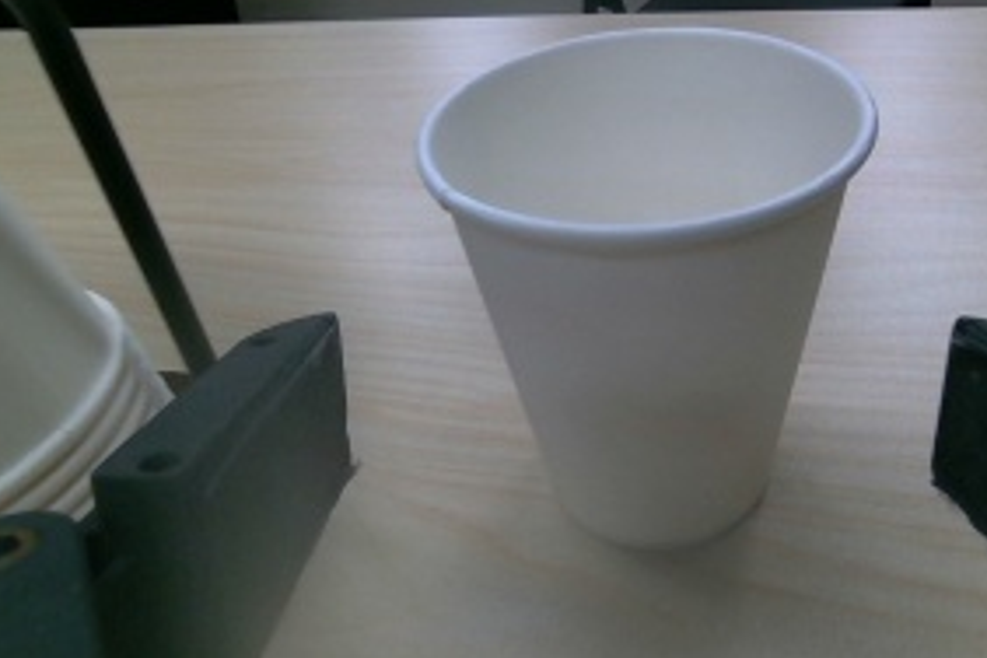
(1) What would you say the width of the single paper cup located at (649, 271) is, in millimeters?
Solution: It measures about 64 mm.
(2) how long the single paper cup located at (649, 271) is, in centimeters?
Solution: 9.4 cm end to end.
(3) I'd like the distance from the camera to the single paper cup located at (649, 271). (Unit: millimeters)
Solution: Roughly 106 mm from the viewpoint.
